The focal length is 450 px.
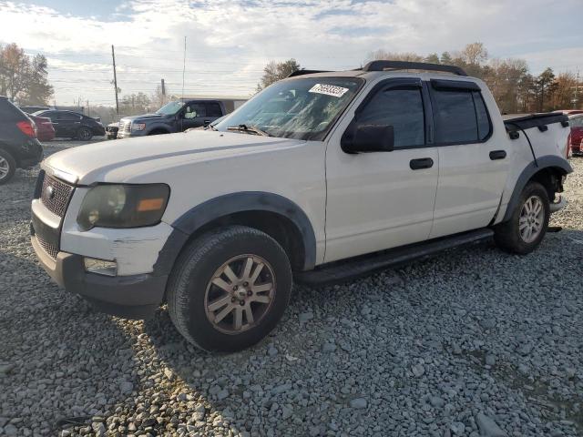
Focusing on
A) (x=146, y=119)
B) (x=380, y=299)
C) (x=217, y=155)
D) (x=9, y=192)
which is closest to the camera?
(x=217, y=155)

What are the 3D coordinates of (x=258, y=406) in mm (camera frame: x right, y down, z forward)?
(-181, 1024, 2428)

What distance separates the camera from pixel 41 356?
2.86 metres

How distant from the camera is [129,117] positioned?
45.5ft

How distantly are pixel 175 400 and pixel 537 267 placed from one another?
12.4 ft

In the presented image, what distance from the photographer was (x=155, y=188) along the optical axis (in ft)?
8.20

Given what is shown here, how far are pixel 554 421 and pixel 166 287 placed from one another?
7.31 ft

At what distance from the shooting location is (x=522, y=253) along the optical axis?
4781 millimetres

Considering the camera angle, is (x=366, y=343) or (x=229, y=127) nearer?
(x=366, y=343)

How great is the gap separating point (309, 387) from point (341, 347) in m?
0.48

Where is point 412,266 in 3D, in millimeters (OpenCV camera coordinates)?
(1211, 480, 4477)

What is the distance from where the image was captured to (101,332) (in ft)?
10.3

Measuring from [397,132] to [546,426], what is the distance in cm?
221

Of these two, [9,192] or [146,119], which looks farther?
[146,119]

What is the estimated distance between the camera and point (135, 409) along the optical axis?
2400 millimetres

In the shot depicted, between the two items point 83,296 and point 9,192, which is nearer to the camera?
point 83,296

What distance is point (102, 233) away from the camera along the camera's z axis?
8.06ft

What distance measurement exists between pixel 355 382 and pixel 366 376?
0.09 meters

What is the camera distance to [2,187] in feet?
28.6

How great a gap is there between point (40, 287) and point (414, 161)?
3.34m

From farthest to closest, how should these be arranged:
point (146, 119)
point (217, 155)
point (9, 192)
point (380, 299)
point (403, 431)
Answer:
point (146, 119), point (9, 192), point (380, 299), point (217, 155), point (403, 431)

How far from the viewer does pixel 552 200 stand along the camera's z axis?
507 centimetres

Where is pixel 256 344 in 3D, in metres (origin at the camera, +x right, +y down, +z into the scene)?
(-0.23, 0.84, 2.96)
